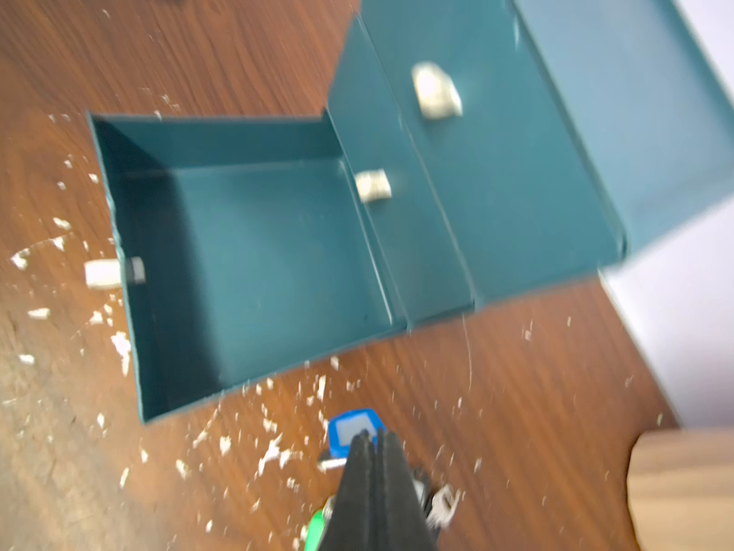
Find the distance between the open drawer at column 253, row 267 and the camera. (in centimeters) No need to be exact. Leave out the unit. 27
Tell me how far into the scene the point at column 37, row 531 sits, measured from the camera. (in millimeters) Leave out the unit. 182
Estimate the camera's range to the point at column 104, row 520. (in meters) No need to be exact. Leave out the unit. 0.20
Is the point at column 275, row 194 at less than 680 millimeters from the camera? Yes
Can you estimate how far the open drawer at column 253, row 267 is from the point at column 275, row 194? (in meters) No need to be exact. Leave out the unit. 0.07
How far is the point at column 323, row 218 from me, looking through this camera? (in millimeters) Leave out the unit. 313
